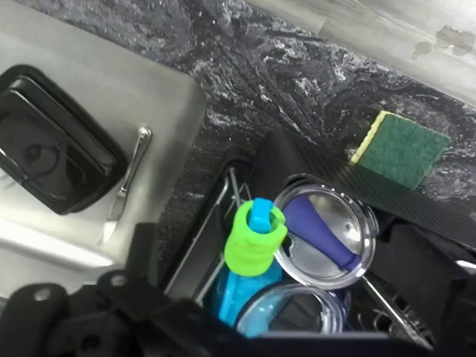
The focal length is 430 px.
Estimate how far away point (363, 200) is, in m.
0.341
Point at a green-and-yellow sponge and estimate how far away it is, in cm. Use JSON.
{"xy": [406, 148], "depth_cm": 47.5}
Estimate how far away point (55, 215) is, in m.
0.693
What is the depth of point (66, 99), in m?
0.580
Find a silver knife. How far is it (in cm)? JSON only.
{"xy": [135, 158], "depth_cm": 63.7}
